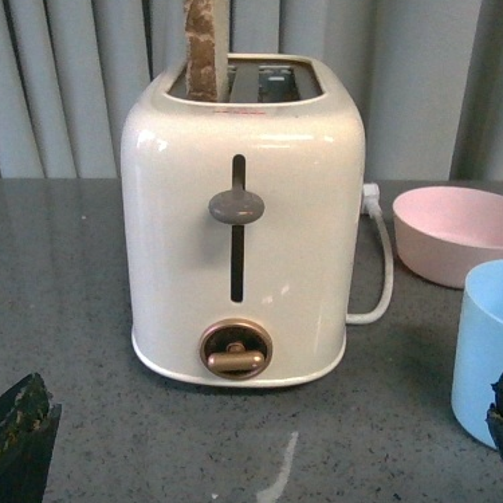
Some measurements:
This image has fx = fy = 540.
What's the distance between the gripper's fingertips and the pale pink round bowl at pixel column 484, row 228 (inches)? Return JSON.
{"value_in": 17.4}
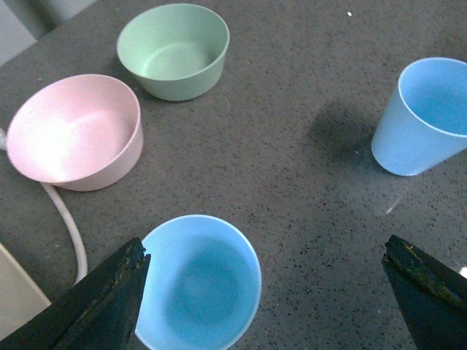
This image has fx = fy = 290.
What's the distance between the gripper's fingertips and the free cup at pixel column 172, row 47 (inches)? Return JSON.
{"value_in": 12.8}
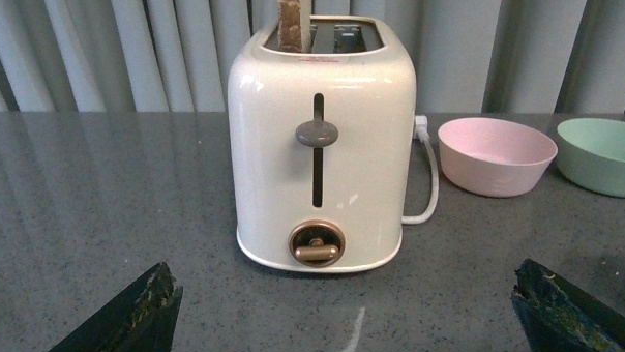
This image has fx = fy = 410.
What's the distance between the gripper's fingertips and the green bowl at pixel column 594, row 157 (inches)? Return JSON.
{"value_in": 16.4}
